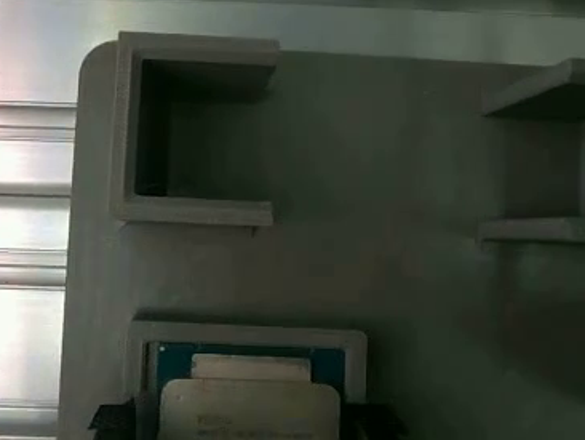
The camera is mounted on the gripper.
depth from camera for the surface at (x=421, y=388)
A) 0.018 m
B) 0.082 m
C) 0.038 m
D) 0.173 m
D
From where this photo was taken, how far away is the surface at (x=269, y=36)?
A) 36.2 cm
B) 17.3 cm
B
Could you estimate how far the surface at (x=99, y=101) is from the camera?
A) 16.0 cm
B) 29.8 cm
A
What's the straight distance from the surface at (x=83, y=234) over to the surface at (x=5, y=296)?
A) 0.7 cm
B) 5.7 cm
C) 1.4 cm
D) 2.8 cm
D
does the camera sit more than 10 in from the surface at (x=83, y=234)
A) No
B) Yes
A
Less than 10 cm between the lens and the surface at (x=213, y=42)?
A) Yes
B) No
B
